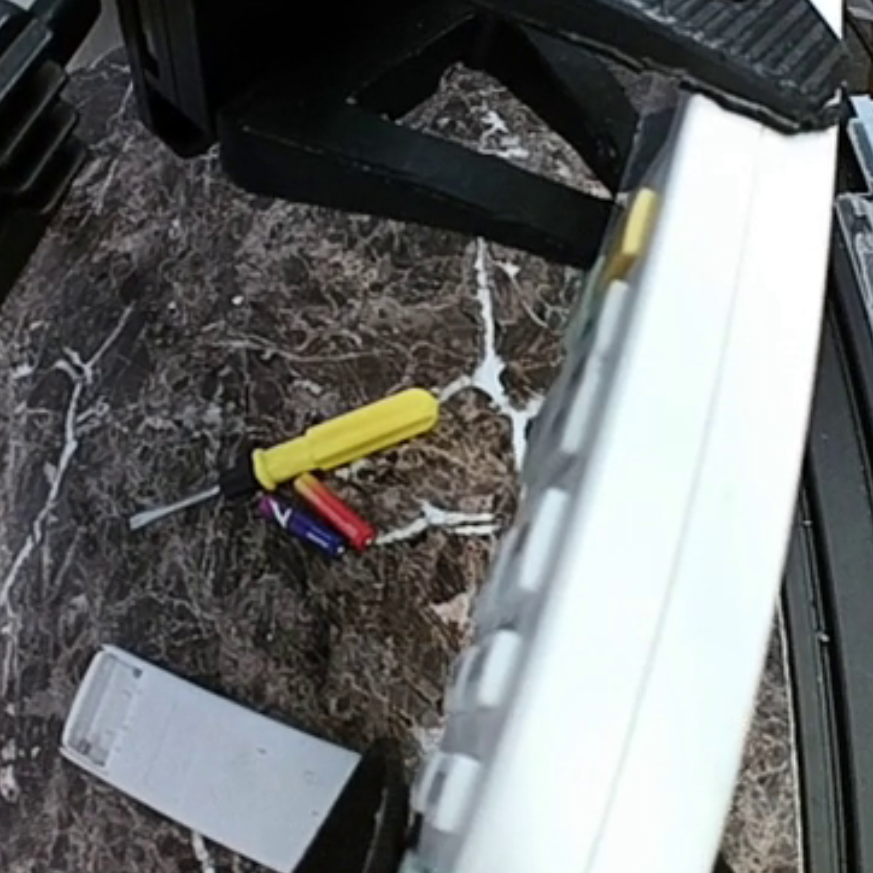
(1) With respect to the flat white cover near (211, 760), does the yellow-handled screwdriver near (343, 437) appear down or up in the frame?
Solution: up
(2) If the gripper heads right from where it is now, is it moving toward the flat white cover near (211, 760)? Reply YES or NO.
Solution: NO
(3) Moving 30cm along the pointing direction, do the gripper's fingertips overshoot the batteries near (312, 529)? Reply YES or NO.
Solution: YES
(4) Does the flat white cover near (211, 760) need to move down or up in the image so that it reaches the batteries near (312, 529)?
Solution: up
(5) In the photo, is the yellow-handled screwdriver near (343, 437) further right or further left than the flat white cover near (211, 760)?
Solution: right
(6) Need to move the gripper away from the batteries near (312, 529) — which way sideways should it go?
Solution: right
